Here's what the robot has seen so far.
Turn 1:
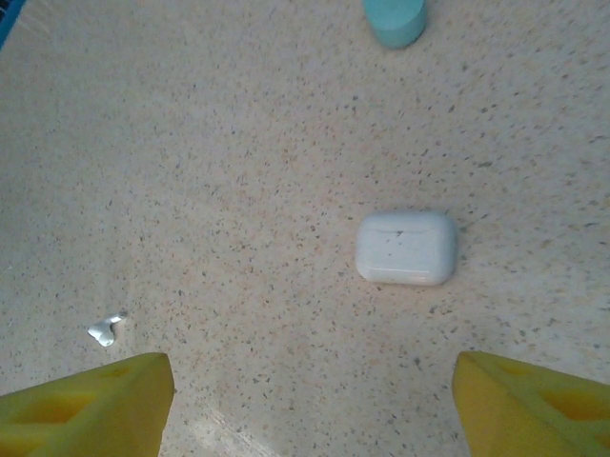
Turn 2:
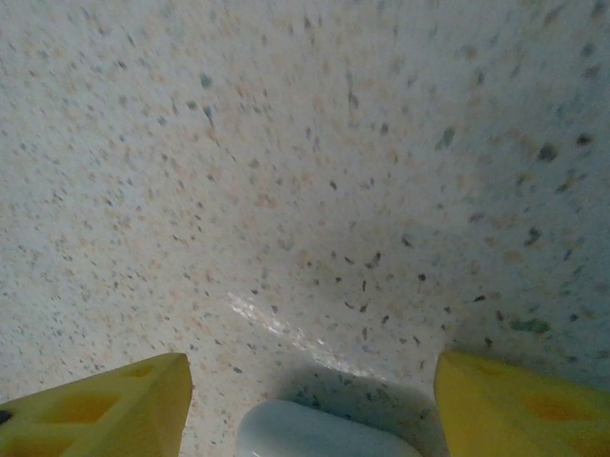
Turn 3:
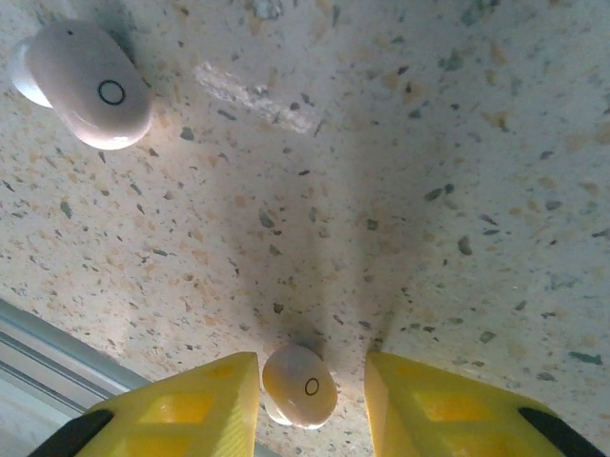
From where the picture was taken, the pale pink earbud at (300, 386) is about 9 centimetres away.
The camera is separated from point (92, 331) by 13 centimetres.
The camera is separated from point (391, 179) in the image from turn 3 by 6 centimetres.
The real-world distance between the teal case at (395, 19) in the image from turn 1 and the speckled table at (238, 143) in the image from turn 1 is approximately 15 centimetres.
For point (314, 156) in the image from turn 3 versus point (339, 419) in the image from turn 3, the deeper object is point (339, 419) in the image from turn 3.
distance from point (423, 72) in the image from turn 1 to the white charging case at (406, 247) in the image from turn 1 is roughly 14 centimetres
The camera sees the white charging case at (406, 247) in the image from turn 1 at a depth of 22 centimetres.
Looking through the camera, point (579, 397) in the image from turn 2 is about 7 centimetres away.
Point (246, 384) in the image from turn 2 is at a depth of 13 centimetres.
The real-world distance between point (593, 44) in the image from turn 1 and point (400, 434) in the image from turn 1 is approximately 26 centimetres.
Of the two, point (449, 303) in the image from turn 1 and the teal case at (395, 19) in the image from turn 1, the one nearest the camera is point (449, 303) in the image from turn 1.
